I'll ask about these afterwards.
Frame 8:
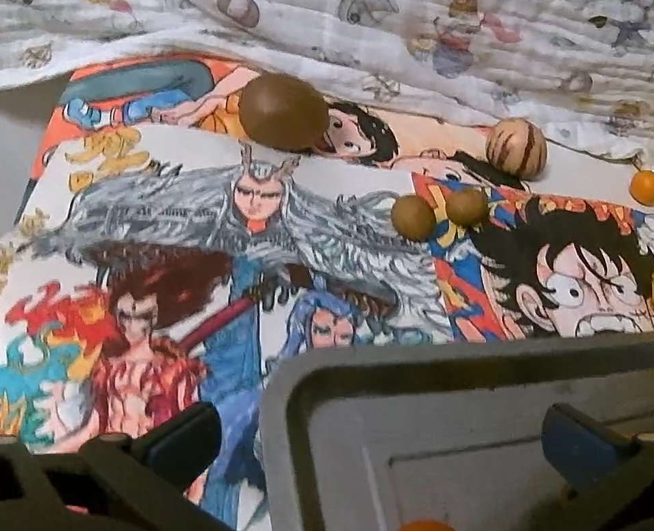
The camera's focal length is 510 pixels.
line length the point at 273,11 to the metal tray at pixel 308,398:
30.4 centimeters
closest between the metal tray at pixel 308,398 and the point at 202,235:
The metal tray at pixel 308,398
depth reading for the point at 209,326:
23.2 centimeters
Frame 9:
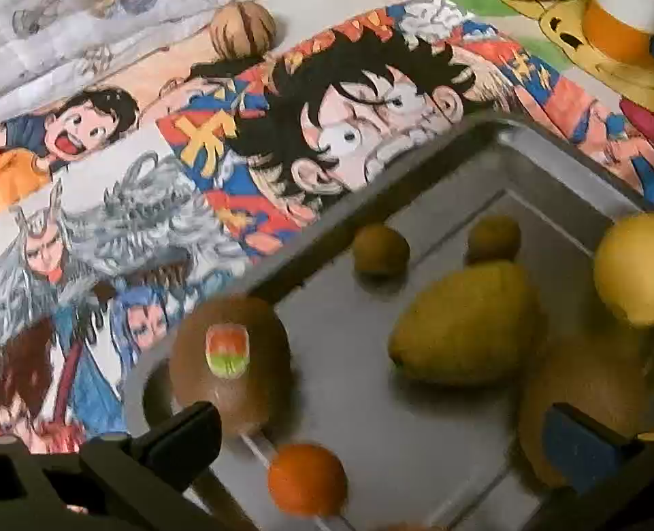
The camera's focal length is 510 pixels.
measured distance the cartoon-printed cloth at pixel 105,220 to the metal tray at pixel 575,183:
30.2 centimeters
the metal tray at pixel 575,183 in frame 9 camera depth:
28.9 centimeters
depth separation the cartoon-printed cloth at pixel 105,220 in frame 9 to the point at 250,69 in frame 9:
6.4 centimeters
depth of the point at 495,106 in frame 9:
33.4 centimeters
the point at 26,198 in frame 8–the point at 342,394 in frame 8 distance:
22.8 centimeters
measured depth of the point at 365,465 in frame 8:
20.3 centimeters
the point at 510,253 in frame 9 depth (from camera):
25.9 centimeters
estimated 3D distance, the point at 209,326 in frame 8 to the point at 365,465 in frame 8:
9.6 centimeters
